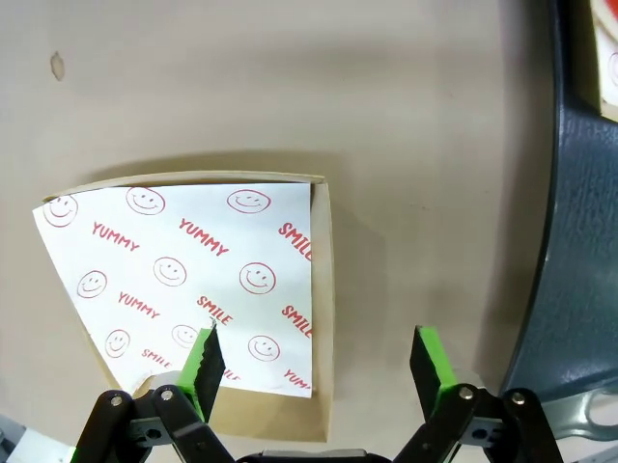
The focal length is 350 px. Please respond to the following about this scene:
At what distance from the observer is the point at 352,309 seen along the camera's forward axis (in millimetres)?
170

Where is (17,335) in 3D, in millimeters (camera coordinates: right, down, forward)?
(-249, 82, 215)

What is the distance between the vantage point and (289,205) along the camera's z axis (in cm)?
14.6

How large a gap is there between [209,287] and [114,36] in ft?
0.44

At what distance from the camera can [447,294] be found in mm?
163

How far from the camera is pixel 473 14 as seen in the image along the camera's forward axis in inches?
4.42

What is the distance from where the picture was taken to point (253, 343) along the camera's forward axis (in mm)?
183

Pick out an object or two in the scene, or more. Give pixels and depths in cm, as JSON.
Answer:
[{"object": "empty lined box", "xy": [323, 281], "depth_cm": 16.3}]

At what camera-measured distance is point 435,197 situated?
0.14 meters

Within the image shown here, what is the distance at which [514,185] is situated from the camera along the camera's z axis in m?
0.14

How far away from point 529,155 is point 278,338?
0.503 ft

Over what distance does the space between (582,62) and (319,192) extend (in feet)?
0.40

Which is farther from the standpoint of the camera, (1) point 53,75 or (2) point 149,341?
(2) point 149,341

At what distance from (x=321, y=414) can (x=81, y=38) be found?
23.9 centimetres

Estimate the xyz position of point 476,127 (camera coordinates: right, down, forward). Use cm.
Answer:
(7.0, -4.7, 13.1)

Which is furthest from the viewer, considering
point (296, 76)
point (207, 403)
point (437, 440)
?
point (296, 76)

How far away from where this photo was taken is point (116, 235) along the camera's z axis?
14.4cm
